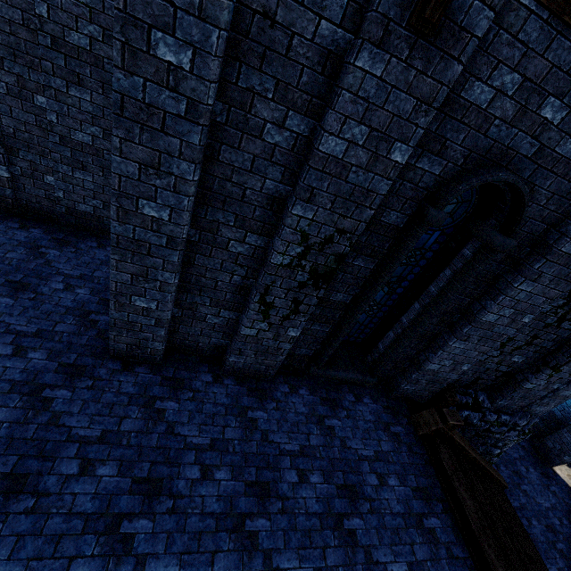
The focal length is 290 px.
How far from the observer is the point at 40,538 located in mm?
3053

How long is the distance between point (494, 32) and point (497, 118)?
31.7 inches

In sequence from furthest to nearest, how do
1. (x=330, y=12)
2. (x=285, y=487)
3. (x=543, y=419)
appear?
(x=543, y=419) > (x=285, y=487) > (x=330, y=12)

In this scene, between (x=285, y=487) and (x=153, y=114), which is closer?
(x=153, y=114)

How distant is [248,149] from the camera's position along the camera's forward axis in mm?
3164

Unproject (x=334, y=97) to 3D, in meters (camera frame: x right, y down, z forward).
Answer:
(0.47, -1.82, 2.77)

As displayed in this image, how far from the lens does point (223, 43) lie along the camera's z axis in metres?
2.39

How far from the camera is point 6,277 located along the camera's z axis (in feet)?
16.9

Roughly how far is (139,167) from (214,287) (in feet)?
6.42

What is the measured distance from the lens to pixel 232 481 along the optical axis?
4094 millimetres

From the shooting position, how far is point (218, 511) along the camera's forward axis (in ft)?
12.4

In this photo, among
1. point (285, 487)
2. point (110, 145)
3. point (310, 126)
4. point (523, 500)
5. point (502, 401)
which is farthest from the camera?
point (523, 500)

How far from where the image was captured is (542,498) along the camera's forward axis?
9688mm

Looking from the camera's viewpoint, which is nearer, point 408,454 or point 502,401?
point 408,454

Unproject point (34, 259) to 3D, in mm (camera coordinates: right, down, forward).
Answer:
(-4989, -523, 5672)

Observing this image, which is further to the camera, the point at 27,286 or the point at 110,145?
the point at 110,145

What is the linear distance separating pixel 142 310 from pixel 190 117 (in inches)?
108

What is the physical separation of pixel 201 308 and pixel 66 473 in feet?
8.54

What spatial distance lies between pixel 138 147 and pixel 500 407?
931cm

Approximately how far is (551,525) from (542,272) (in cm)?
1015

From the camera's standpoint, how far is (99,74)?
498 cm

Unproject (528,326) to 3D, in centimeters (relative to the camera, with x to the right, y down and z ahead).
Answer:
(481, 82, 565)

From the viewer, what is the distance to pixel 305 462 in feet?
15.3
